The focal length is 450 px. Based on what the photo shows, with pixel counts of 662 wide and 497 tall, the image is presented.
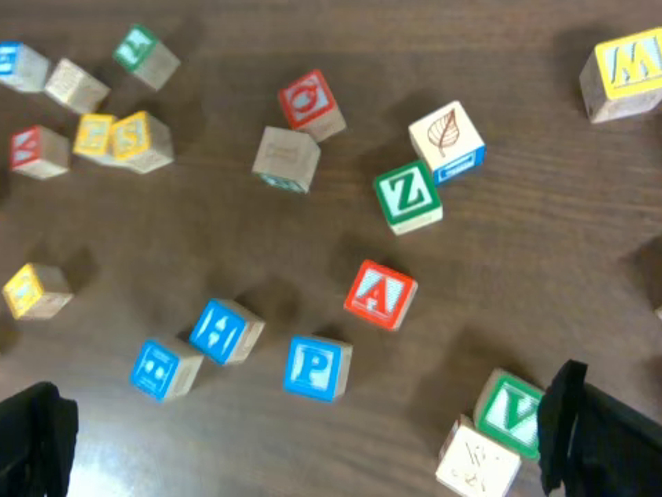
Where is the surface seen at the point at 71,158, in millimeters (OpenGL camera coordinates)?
(-224, 78, -363)

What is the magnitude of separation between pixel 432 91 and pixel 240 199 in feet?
0.48

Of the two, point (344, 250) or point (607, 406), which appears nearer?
point (607, 406)

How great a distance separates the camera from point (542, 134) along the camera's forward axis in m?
0.27

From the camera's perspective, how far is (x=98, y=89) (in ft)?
1.16

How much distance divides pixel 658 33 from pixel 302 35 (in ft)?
0.68

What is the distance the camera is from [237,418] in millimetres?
292

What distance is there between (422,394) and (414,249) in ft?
0.28

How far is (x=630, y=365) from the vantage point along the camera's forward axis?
0.25m

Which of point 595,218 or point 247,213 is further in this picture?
point 247,213

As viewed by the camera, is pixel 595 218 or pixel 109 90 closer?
pixel 595 218

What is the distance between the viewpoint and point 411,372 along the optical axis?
271 mm

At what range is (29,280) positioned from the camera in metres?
0.32

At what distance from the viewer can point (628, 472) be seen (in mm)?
67

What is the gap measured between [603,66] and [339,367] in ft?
0.68

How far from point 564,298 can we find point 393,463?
5.26 inches

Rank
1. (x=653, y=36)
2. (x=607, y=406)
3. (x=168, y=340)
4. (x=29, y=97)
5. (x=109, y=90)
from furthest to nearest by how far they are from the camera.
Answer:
(x=29, y=97) → (x=109, y=90) → (x=168, y=340) → (x=653, y=36) → (x=607, y=406)

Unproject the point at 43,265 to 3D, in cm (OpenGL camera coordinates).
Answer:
(-24.3, -1.5, -35.3)

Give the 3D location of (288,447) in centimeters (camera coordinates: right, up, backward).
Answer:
(-2.7, -12.6, -28.1)

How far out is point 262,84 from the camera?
1.072 feet

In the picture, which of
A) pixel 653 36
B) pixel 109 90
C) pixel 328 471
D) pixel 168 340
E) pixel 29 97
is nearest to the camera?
pixel 653 36

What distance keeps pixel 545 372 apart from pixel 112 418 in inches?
11.40

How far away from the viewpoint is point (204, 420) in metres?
0.30
